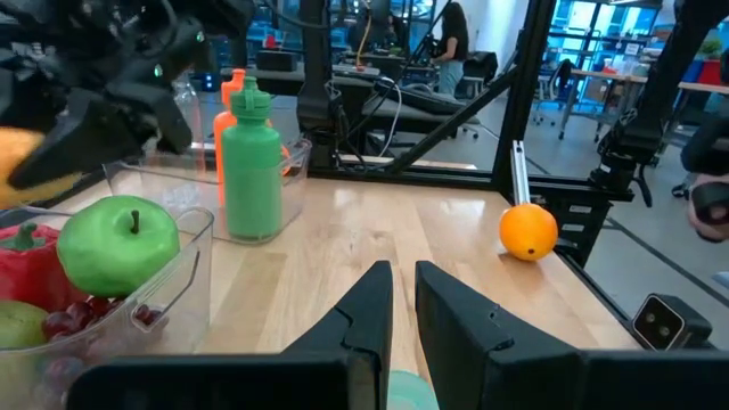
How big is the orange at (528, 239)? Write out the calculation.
True size ≈ 7.6 cm
Edges: (528, 204), (528, 260)
Size in the image = 260 - 204 = 56 px
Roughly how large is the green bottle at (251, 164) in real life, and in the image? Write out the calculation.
True size ≈ 20.5 cm
Edges: (249, 76), (254, 239)
Size in the image = √((254 - 249)² + (239 - 76)²) = 163 px
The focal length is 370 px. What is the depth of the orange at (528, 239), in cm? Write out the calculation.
Depth = focal length × true size / size in the image = 370 × 7.6 / 56 = 50.2 cm
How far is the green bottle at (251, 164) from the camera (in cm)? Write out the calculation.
Depth = focal length × true size / size in the image = 370 × 20.5 / 163 = 46.5 cm
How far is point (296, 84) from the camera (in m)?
1.11
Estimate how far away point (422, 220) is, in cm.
61.0
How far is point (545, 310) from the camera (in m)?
0.42
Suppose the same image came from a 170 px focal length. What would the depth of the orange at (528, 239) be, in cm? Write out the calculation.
Depth = focal length × true size / size in the image = 170 × 7.6 / 56 = 23.1 cm
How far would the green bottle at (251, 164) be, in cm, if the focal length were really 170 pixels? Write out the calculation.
Depth = focal length × true size / size in the image = 170 × 20.5 / 163 = 21.4 cm
